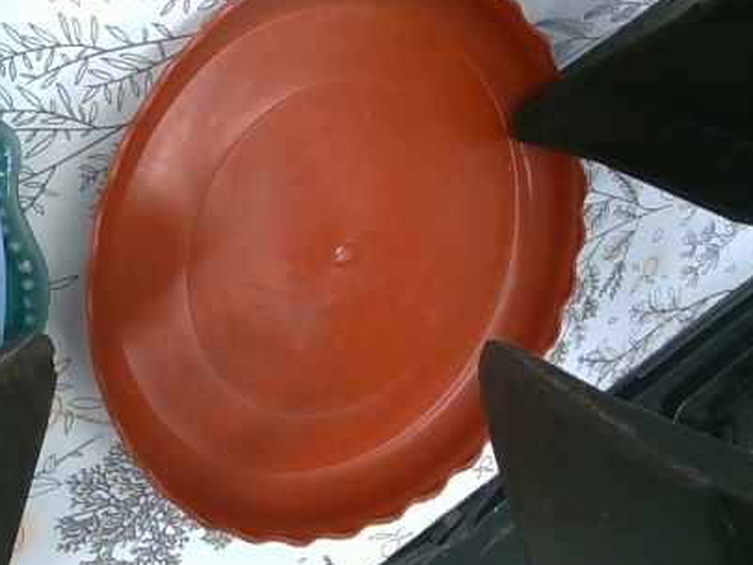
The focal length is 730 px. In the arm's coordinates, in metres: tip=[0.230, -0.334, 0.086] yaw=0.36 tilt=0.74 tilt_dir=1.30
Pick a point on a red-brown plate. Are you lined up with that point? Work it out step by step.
Red-brown plate: at (326, 222)
Where the gripper would land if lowered straight down: (162, 275)
Error right in the image ≈ 0.053 m
Error up in the image ≈ 0.008 m
Image right, in the arm's axes = (cos(yaw), sin(yaw)) = (cos(0.36), sin(0.36)) = (0.936, 0.352)
Image up, in the arm's axes = (-sin(yaw), cos(yaw)) = (-0.352, 0.936)
Move = error right · image right + error up · image up = 0.053 · (0.936, 0.352) + 0.008 · (-0.352, 0.936) = (0.047, 0.026) m
Target = tip + move = (0.230, -0.334) + (0.047, 0.026) = (0.277, -0.308) m
Length of the move = √(0.047² + 0.026²) = 0.054 m
Lined up (within 0.02 m)? 0.054 ≥ 0.02, so no
